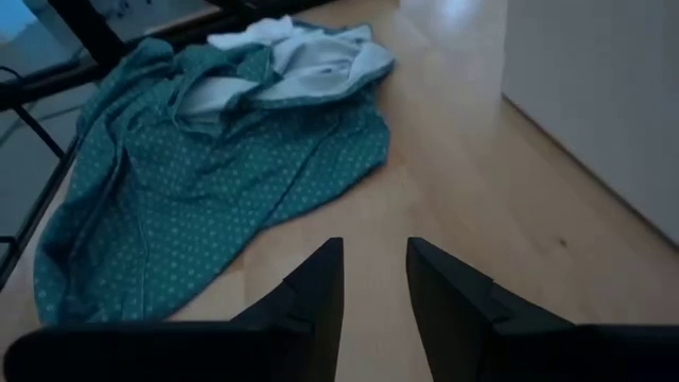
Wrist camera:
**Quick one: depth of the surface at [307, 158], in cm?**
26.4 cm

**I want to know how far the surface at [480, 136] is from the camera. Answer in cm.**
26.3 cm

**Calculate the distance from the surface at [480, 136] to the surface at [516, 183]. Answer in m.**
0.053 m

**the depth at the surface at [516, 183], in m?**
0.226 m

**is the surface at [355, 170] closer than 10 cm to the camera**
No

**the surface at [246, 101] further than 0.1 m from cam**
Yes

